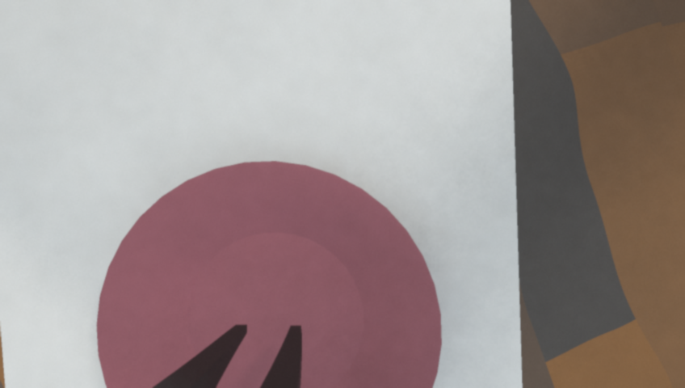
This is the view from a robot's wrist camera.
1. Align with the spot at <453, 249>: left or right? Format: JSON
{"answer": "right"}
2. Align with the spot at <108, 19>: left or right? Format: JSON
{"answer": "left"}
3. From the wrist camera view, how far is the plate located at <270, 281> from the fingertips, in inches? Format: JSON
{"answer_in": 1}
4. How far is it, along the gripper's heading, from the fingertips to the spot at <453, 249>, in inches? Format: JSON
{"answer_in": 1}
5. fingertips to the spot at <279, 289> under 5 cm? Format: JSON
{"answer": true}
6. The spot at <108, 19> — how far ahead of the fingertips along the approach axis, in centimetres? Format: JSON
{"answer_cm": 3}
